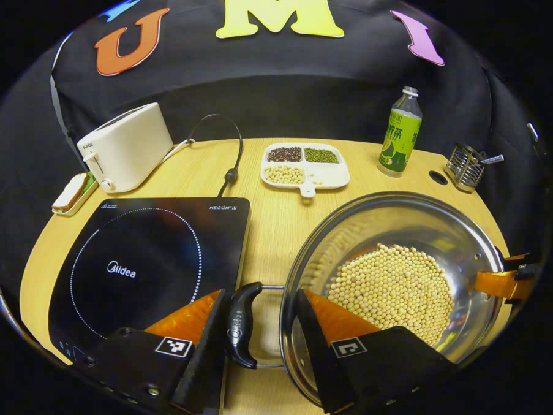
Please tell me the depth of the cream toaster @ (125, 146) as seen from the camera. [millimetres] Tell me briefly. The depth of the cream toaster @ (125, 146) is 260 millimetres.
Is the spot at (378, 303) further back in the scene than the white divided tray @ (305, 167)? no
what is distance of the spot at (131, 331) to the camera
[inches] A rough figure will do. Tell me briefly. The z-distance from the camera to the spot at (131, 331) is 2 inches.
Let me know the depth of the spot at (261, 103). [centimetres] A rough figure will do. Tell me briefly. The camera sees the spot at (261, 103) at a depth of 43 centimetres.
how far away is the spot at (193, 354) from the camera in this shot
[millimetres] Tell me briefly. The spot at (193, 354) appears at a camera distance of 57 millimetres.
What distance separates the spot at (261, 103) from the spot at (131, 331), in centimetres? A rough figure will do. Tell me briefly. The Euclidean distance from the spot at (261, 103) to the spot at (131, 331) measures 53 centimetres.
